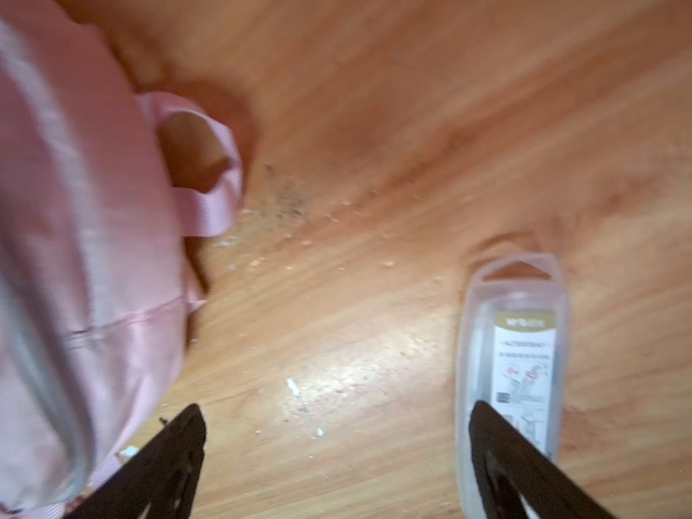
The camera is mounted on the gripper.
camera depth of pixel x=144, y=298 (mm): 141
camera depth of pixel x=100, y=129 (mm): 123
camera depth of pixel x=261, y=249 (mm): 173
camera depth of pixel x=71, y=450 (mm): 127
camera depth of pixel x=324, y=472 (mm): 201
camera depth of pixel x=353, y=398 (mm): 183
